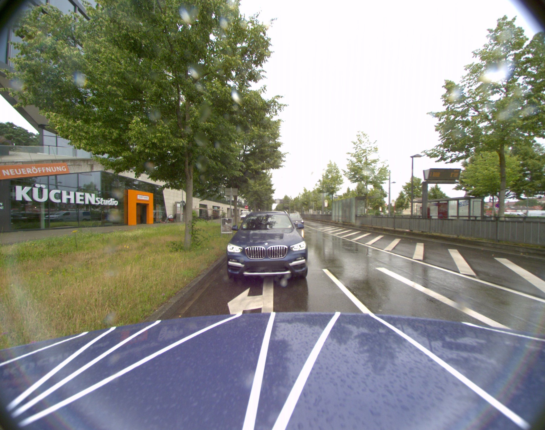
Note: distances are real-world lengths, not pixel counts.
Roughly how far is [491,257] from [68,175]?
25.8 m

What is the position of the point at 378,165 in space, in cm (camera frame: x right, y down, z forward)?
(878, -429, 1602)

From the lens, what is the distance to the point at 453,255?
283 inches

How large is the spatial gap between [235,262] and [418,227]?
36.5 ft

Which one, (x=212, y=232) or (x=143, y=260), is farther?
(x=212, y=232)

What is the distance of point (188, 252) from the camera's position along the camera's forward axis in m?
6.76

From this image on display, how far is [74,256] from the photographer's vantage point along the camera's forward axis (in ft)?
20.6

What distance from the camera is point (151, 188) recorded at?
1747 inches

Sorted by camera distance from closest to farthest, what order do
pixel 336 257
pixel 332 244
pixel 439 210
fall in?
1. pixel 336 257
2. pixel 332 244
3. pixel 439 210

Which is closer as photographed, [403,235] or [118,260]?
[118,260]

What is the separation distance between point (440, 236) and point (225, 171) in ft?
35.7

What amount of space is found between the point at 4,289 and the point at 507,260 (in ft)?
41.2

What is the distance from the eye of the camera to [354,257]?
7.14 m

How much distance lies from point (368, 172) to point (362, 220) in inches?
167

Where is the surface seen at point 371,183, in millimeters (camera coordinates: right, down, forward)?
(8339, -2912, 16374)

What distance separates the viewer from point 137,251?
7.39 meters

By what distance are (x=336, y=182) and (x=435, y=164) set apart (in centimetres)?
1588

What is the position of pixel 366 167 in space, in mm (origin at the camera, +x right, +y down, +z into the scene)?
(7684, -4135, 15845)

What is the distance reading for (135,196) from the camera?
2207 cm

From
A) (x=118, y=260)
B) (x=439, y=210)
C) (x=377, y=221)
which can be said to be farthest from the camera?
(x=439, y=210)

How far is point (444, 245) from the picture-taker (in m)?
8.44

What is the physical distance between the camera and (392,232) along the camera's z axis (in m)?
12.7
